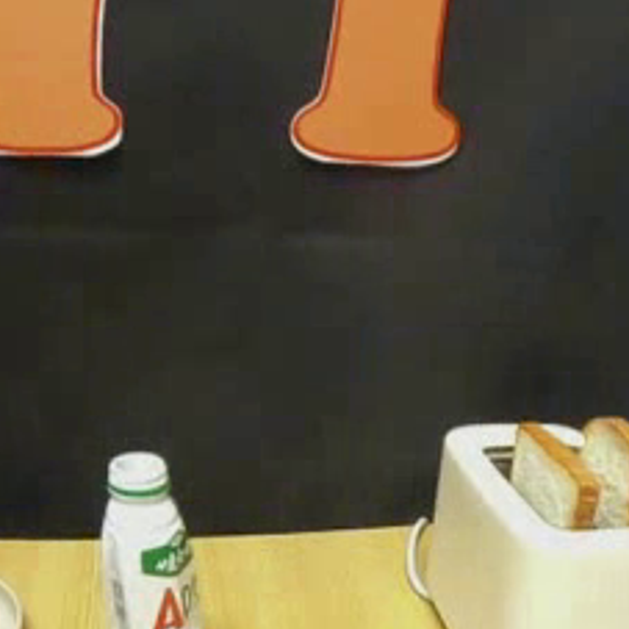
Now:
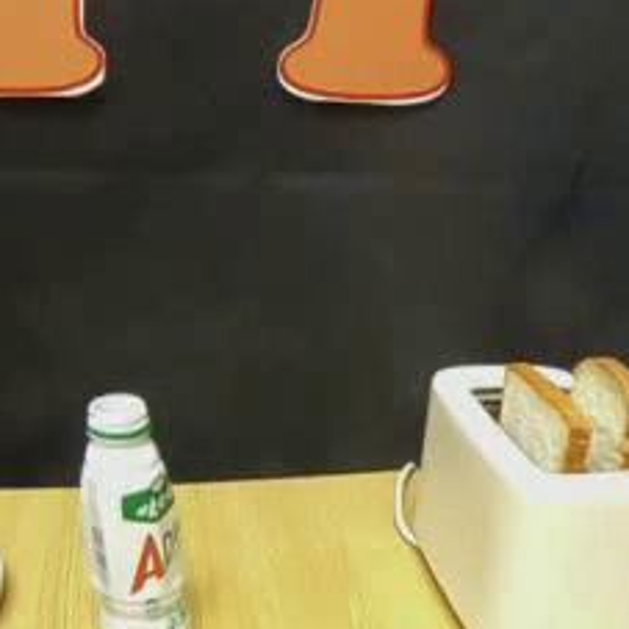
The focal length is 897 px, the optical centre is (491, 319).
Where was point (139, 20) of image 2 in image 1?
[155, 82]
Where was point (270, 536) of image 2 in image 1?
[285, 588]
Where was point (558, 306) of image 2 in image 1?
[567, 365]
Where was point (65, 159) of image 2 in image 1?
[81, 217]
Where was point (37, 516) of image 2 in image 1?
[56, 567]
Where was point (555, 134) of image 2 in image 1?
[563, 192]
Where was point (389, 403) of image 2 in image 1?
[401, 461]
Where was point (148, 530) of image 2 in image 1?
[167, 583]
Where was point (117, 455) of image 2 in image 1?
[137, 511]
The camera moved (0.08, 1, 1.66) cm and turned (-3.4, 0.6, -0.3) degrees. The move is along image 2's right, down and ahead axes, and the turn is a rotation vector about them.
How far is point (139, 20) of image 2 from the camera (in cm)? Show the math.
Same point in image 1: (155, 82)
Lens distortion: too large to triangulate
Estimated depth ≈ 68.5 cm
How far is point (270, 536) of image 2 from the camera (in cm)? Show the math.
Same point in image 1: (285, 588)
Lens distortion: too large to triangulate
Estimated depth ≈ 71.1 cm
